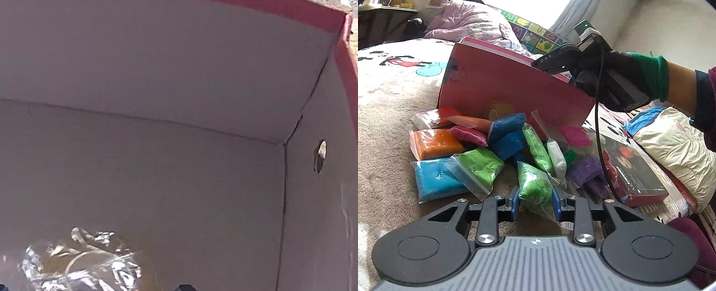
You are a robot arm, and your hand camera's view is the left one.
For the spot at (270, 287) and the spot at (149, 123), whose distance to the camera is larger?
the spot at (149, 123)
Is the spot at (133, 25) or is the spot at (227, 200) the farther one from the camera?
the spot at (227, 200)
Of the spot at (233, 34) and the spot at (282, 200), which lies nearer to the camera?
the spot at (233, 34)
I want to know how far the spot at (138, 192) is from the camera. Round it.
22 centimetres
